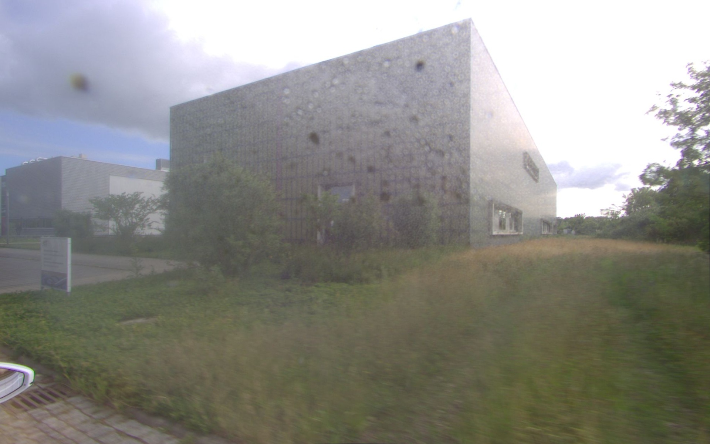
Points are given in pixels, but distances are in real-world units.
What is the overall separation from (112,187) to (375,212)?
44.4 m

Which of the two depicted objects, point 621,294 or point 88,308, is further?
point 621,294

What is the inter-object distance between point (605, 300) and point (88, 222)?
3036 cm

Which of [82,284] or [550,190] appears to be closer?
[82,284]

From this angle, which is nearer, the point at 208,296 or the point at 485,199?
the point at 208,296

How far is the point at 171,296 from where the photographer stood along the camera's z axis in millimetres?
6994

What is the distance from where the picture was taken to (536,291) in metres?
7.31

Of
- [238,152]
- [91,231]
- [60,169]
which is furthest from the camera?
[60,169]

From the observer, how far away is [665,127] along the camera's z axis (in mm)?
12176

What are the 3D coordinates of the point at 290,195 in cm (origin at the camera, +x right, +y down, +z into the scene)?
(-389, -193, 2168)

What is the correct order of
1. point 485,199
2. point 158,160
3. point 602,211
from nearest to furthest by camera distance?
point 485,199 → point 158,160 → point 602,211

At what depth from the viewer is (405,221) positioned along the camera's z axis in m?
13.8

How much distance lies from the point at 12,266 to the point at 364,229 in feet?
45.7

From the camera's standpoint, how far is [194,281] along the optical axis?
8460 millimetres

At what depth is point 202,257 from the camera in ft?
28.1

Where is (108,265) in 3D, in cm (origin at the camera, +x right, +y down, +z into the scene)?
(-895, 129, 1314)

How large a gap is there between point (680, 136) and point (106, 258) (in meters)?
22.9

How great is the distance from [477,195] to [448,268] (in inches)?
327

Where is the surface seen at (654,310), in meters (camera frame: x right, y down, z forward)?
(4.52, 1.18, 5.49)

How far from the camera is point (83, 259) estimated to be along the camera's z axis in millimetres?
15647

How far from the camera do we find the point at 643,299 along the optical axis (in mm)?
5839

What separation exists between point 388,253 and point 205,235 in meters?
5.36

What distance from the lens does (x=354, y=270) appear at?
8182 millimetres
